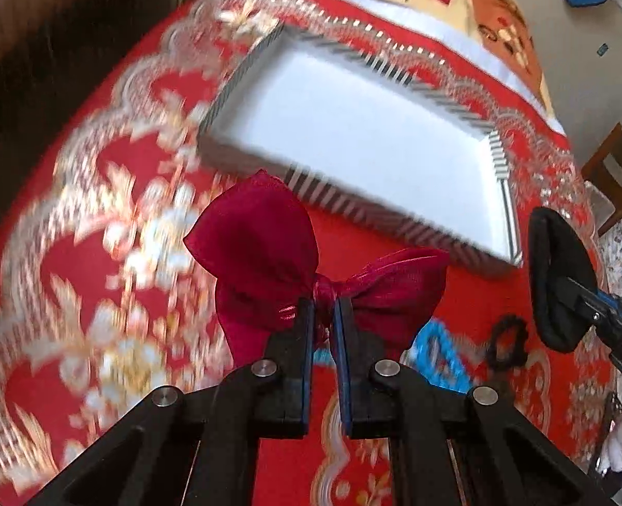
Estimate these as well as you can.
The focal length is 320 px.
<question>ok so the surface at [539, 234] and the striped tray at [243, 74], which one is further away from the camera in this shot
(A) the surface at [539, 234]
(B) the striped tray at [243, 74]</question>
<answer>B</answer>
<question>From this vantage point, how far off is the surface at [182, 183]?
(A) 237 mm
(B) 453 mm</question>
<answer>A</answer>
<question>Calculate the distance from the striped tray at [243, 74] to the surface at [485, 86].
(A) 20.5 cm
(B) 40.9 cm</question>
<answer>B</answer>
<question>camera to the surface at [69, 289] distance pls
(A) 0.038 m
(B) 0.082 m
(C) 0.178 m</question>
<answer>C</answer>
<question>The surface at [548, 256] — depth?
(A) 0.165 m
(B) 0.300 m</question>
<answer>A</answer>
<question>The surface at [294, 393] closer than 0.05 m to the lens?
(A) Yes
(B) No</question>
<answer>B</answer>
